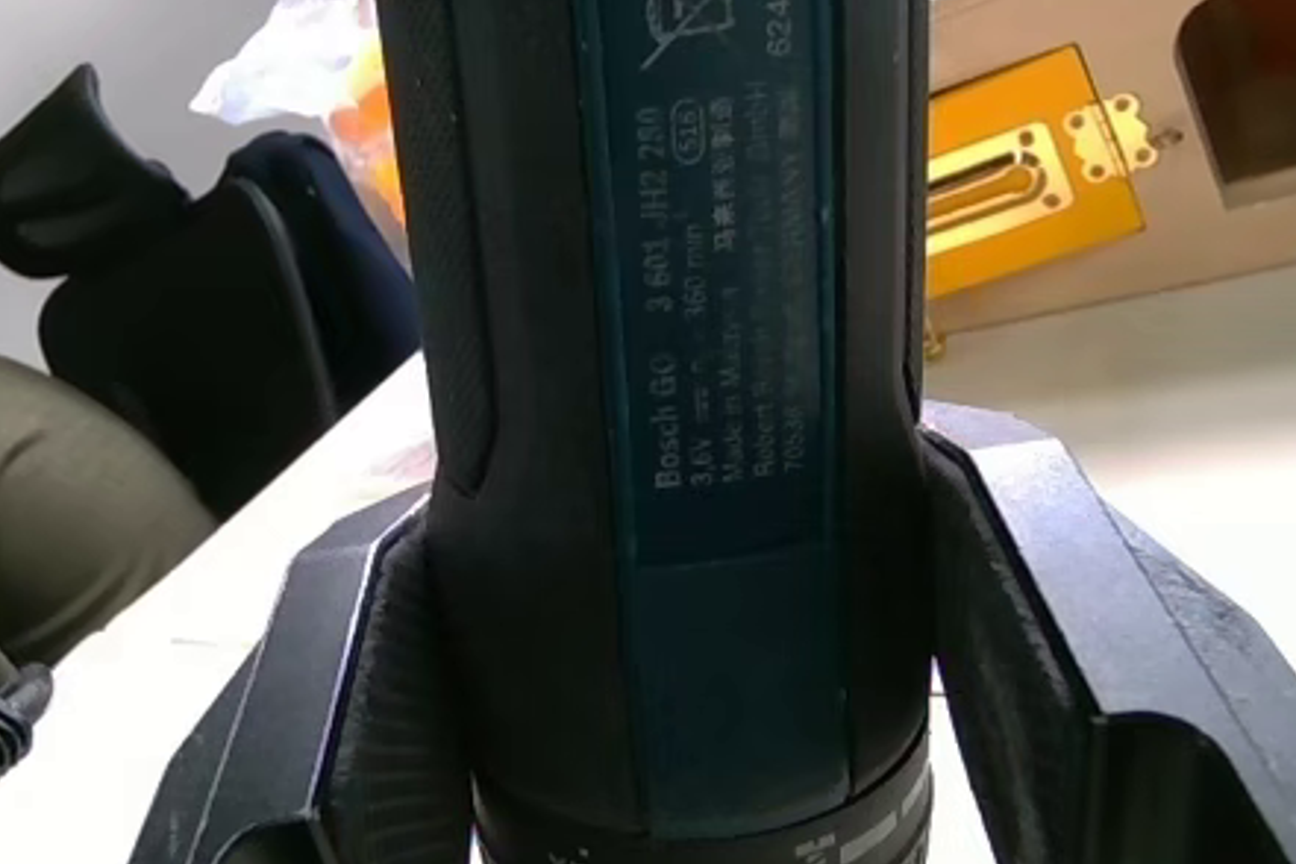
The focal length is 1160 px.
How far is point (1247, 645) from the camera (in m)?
0.061
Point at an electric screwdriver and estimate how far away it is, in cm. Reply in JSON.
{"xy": [656, 1], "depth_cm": 6.1}
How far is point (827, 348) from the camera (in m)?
0.069
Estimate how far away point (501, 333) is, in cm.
6.9
